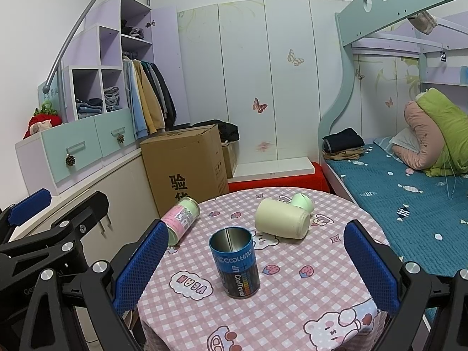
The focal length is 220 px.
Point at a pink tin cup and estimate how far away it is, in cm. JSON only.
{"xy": [180, 219], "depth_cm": 49.2}
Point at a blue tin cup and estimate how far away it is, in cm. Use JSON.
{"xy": [234, 262], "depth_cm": 29.0}
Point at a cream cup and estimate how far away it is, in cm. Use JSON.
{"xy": [283, 222], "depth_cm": 43.7}
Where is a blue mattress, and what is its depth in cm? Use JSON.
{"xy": [433, 206], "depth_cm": 83.3}
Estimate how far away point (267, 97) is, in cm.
181.0
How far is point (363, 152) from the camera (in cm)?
169.6
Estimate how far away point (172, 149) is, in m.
1.205
